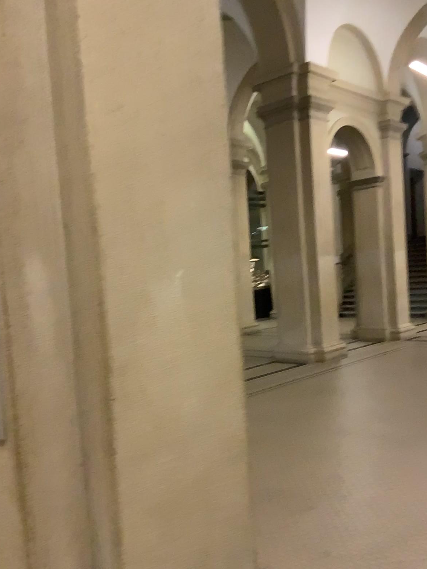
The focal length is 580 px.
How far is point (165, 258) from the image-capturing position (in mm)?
1642

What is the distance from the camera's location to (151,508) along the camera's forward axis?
1579mm

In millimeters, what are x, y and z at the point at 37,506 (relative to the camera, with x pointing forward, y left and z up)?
(1491, 456, -574)

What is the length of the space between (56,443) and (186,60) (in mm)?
1155

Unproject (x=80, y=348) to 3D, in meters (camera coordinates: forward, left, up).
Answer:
(1.57, 0.36, -0.17)

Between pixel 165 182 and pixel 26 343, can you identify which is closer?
pixel 26 343

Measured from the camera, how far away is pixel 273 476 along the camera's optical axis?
416 centimetres

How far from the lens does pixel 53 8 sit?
5.05 feet

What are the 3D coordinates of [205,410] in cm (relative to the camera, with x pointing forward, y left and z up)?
(175, 2, -39)

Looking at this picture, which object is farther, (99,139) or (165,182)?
(165,182)

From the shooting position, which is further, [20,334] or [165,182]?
[165,182]

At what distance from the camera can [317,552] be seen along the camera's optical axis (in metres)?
3.06

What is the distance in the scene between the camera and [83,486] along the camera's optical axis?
1597 mm

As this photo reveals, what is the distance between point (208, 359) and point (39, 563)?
2.34 ft

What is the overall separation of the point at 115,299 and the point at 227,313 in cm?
44

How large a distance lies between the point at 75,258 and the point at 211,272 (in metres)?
0.43

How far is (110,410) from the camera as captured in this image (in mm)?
1509

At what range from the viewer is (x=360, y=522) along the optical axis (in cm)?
337

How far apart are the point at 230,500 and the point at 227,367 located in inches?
16.5

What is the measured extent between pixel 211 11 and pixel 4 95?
28.1 inches

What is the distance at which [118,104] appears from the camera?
5.05 feet
